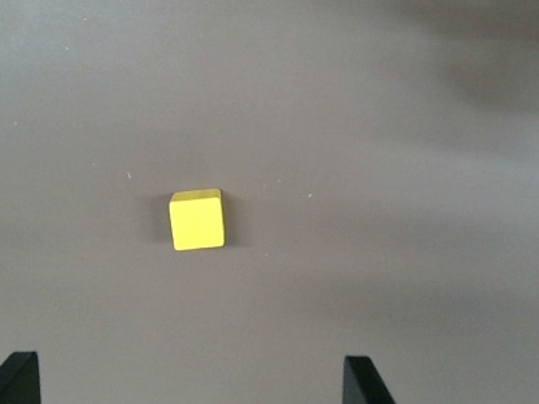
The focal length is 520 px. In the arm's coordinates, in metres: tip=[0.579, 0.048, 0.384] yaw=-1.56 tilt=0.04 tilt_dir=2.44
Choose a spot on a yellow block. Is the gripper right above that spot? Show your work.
Yellow block: at (195, 210)
Where the gripper would land: (227, 182)
Offset right in the picture ≈ -0.029 m
Offset up in the picture ≈ -0.021 m
Picture right, in the arm's axes = (cos(yaw), sin(yaw)) = (cos(-1.56), sin(-1.56)) = (0.011, -1.000)
Picture up, in the arm's axes = (-sin(yaw), cos(yaw)) = (1.000, 0.011)
Move = offset right × picture right + offset up × picture up = -0.029 × (0.011, -1.000) + (-0.021) × (1.000, 0.011) = (-0.021, 0.029) m
Target = tip + move = (0.579, 0.048) + (-0.021, 0.029) = (0.558, 0.077) m
Length of the move = √((-0.021)² + 0.029²) = 0.036 m
Lined up (within 0.02 m)? 0.036 ≥ 0.02, so no
